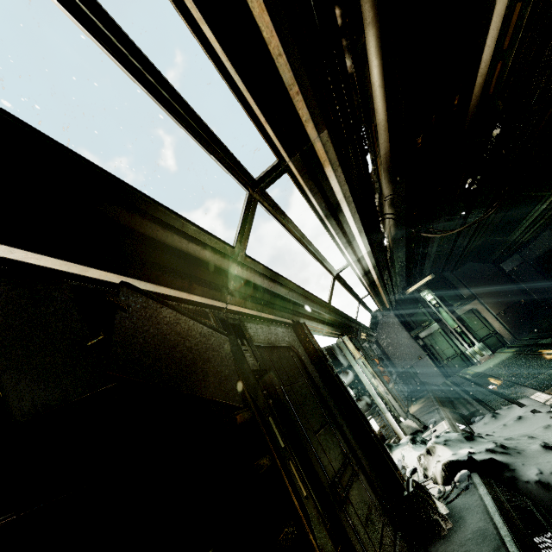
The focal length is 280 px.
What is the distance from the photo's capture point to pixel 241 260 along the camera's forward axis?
278 cm

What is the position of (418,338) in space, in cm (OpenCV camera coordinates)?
(745, 327, 1441)

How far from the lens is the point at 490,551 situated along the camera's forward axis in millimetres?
2287

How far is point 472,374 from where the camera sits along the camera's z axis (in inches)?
440

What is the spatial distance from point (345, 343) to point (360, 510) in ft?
17.1

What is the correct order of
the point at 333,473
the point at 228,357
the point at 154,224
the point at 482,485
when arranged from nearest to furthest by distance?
the point at 154,224, the point at 228,357, the point at 333,473, the point at 482,485

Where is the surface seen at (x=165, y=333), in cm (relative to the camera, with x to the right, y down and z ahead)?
(-68, 35, 170)

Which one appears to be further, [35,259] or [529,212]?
[529,212]

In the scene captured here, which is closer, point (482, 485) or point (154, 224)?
point (154, 224)

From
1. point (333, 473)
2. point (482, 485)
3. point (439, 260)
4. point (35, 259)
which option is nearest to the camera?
point (35, 259)

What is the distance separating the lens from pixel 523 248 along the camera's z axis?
501 inches

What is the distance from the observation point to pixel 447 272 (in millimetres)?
14445

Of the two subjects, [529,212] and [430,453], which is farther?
[529,212]

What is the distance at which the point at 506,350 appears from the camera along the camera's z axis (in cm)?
1174

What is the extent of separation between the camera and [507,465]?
137 inches

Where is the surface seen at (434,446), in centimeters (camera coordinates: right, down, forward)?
(249, 268, 435)

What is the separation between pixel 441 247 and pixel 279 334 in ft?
33.8

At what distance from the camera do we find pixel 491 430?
5.30 meters

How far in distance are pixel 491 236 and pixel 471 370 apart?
580 centimetres

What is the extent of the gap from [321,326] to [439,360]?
11.5m

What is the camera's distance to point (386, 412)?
6543 millimetres

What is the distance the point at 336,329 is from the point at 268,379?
14.8ft

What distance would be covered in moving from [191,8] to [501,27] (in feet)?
14.1
